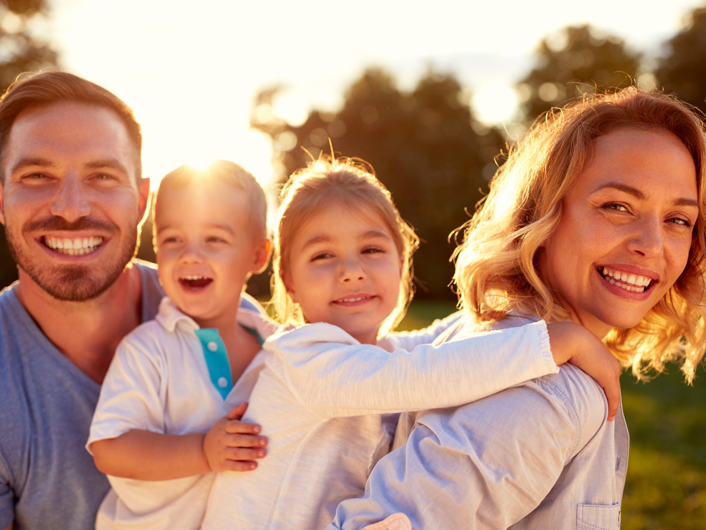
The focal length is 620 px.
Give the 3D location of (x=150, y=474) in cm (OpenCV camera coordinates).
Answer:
(-80, 83, 246)

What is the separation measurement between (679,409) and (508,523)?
749cm

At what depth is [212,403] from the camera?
274 cm

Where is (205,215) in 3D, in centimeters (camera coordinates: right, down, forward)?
(-69, -23, 288)

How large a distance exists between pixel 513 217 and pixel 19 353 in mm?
2337

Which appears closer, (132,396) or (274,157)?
(132,396)

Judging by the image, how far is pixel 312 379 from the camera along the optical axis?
2.20 metres

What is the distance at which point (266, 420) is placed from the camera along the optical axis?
2.42 m

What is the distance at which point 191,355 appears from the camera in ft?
9.20

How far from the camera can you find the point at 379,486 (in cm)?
194

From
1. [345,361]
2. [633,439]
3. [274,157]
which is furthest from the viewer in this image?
[274,157]

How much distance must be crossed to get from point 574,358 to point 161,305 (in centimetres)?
188

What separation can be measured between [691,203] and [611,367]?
0.73 meters

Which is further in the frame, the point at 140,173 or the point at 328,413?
the point at 140,173

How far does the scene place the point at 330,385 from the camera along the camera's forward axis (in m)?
2.15

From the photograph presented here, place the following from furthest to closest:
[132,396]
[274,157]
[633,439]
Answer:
1. [274,157]
2. [633,439]
3. [132,396]

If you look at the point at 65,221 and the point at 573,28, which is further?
the point at 573,28

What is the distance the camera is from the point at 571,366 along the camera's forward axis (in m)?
2.03

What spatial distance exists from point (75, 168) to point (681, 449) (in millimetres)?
6441

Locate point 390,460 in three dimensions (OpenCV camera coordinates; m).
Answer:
(0.12, 0.63, 2.00)

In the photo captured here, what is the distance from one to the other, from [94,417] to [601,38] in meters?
33.6

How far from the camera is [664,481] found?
5623mm

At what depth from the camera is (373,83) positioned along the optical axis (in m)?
28.4
